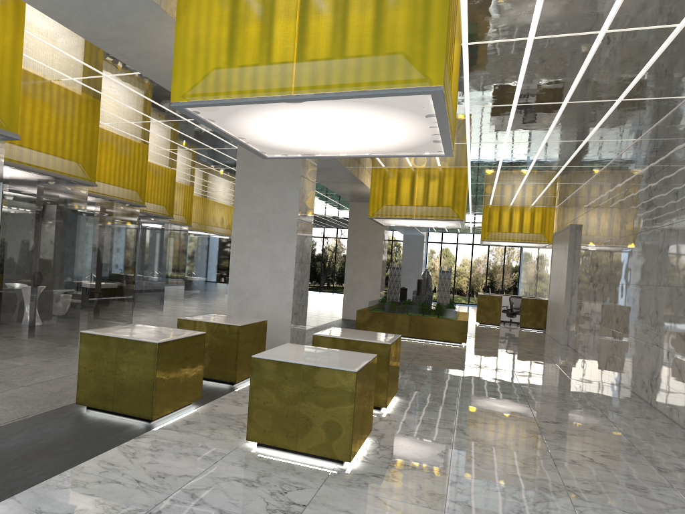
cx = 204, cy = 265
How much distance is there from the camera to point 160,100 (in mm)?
13209

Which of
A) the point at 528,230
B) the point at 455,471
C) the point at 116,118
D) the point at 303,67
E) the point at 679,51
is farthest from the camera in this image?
the point at 528,230

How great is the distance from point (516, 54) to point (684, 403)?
21.5 ft

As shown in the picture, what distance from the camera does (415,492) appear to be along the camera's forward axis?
6.02 meters

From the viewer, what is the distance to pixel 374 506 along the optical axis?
5.60 metres

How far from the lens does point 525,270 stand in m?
41.0

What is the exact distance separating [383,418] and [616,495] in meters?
3.16

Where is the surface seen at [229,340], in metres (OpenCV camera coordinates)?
(0.46, 1.37, 10.42)

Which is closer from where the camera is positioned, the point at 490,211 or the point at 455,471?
the point at 455,471

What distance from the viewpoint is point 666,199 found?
11.4 metres

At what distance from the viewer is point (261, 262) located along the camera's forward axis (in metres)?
13.4

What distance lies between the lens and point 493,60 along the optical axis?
9.41 metres

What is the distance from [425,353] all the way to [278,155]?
9.64 m

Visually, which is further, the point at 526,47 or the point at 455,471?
the point at 526,47

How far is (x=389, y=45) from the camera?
19.2 feet

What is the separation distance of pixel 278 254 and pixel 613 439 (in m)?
7.03

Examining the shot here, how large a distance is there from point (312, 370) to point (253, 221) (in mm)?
7178

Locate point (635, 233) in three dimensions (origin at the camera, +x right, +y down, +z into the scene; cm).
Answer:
(1020, -75, 1350)

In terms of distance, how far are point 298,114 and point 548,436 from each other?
244 inches

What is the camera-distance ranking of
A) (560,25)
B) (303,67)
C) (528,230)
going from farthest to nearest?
1. (528,230)
2. (560,25)
3. (303,67)

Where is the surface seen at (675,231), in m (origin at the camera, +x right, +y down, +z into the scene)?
(8.89, -0.65, 10.76)

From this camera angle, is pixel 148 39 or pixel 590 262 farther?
pixel 590 262

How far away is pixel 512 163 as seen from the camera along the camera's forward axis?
17.6 meters
